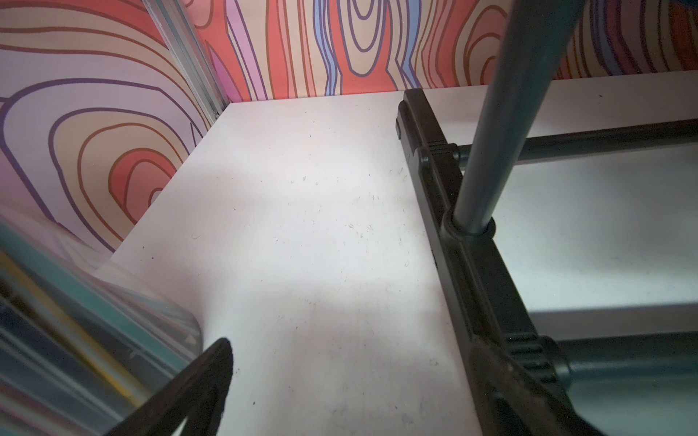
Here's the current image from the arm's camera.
1. Estimate the distance between the camera and pixel (x=553, y=345).
~0.120m.
2. Please tell me whether pixel (x=121, y=396) or pixel (x=594, y=230) is farther from the camera.
Pixel (x=594, y=230).
3. In this photo, does pixel (x=174, y=96) lie less than 0.5m from the point the shot was taken from?
Yes.
4. Seen from the camera, which is farther off, pixel (x=216, y=83) or pixel (x=553, y=298)?
Pixel (x=216, y=83).
5. At what distance from the camera does pixel (x=365, y=91) appear?
~0.416m.
